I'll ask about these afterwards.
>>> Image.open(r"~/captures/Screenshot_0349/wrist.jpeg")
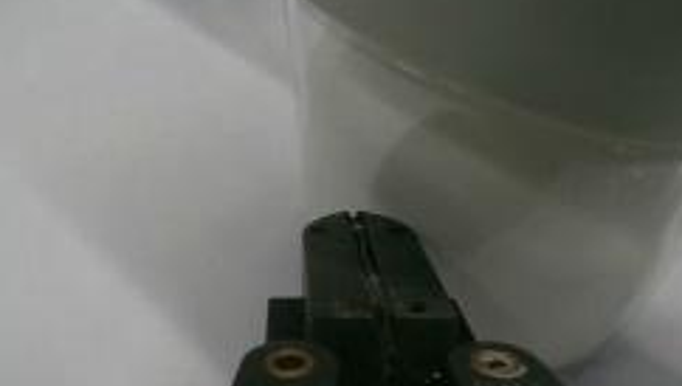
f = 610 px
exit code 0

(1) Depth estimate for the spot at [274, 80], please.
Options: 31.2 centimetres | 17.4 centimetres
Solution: 17.4 centimetres
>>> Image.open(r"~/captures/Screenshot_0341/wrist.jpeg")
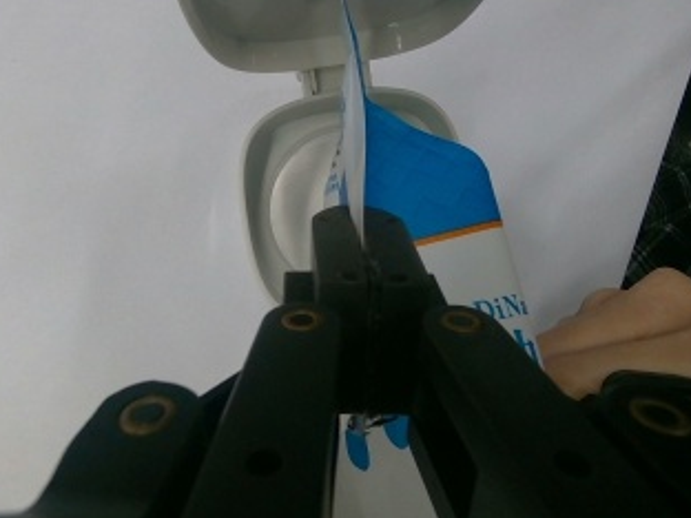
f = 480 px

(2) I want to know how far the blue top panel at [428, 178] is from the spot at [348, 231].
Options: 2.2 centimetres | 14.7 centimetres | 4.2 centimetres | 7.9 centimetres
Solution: 4.2 centimetres
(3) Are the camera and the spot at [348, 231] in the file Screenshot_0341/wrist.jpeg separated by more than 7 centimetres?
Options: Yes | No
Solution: Yes
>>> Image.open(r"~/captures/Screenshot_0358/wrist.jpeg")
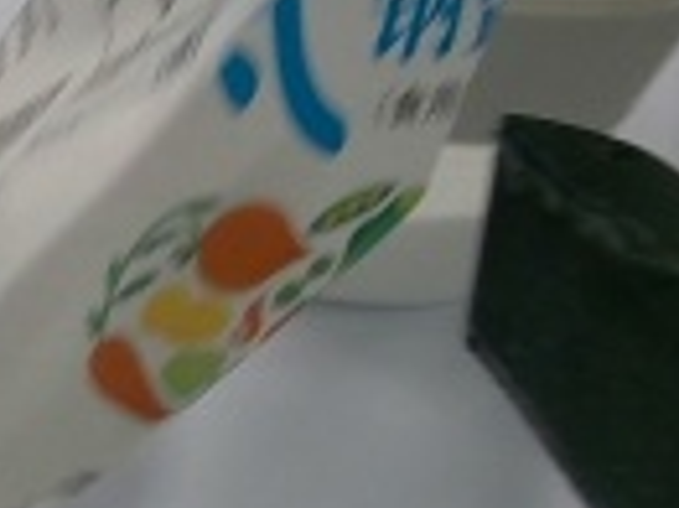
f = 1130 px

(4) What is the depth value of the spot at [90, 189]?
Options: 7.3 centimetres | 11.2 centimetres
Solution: 11.2 centimetres
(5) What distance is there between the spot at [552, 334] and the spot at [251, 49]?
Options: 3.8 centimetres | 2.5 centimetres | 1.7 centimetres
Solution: 3.8 centimetres
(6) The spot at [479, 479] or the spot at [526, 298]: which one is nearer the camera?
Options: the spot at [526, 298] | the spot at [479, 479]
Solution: the spot at [526, 298]
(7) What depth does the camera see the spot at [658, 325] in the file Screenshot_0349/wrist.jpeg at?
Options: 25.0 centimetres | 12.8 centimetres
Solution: 12.8 centimetres
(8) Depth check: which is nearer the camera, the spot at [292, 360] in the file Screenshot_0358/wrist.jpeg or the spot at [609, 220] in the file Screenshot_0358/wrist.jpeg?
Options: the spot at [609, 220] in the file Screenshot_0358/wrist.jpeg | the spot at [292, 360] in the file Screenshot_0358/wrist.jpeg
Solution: the spot at [609, 220] in the file Screenshot_0358/wrist.jpeg
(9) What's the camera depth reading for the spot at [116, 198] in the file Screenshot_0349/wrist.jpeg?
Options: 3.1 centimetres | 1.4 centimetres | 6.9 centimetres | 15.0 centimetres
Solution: 15.0 centimetres
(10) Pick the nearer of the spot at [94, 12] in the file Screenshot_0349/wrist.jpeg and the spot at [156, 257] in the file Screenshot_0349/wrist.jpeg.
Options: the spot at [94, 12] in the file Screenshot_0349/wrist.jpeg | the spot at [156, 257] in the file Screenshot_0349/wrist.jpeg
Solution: the spot at [156, 257] in the file Screenshot_0349/wrist.jpeg
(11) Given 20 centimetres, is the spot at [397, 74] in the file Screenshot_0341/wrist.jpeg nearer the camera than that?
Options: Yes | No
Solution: No
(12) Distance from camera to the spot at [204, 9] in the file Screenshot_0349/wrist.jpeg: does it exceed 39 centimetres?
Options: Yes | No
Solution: No
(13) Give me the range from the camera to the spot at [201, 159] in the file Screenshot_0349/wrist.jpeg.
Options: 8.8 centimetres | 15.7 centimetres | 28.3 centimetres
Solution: 15.7 centimetres
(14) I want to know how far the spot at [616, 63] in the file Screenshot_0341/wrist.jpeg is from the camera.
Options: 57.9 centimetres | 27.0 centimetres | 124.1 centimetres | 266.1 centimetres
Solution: 27.0 centimetres
